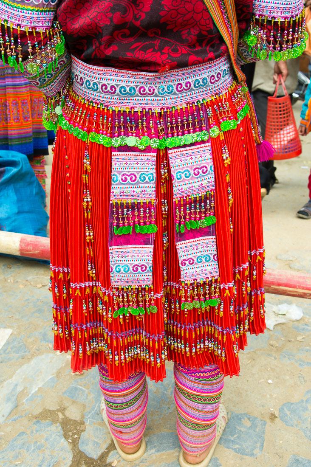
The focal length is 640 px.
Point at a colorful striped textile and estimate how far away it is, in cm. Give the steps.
Location: (197, 405)
Endpoints: (194, 454), (199, 369)
Apparent size = sqrt((199 - 194)**2 + (454 - 369)**2) = 85 px
Real size ~ 20.2 cm
Distance = focal length * real size / apparent size = 640 * 20.2 / 85 = 152.1 cm
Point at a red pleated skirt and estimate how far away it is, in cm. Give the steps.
Location: (167, 321)
Endpoints: (55, 349), (258, 176)
Apparent size = sqrt((258 - 55)**2 + (349 - 176)**2) = 267 px
Real size ~ 58.2 cm
Distance = focal length * real size / apparent size = 640 * 58.2 / 267 = 139.5 cm
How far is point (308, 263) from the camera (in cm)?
249.3
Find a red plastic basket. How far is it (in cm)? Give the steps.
Location: (281, 125)
Endpoints: (278, 74), (286, 158)
Apparent size = sqrt((286 - 278)**2 + (158 - 74)**2) = 84 px
Real size ~ 38.5 cm
Distance = focal length * real size / apparent size = 640 * 38.5 / 84 = 293.3 cm
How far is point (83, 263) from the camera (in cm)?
137.4
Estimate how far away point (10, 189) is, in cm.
249.7
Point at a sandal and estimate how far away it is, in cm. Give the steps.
Location: (117, 447)
Endpoints: (100, 401), (137, 459)
Apparent size = sqrt((137 - 100)**2 + (459 - 401)**2) = 69 px
Real size ~ 17.3 cm
Distance = focal length * real size / apparent size = 640 * 17.3 / 69 = 160.5 cm
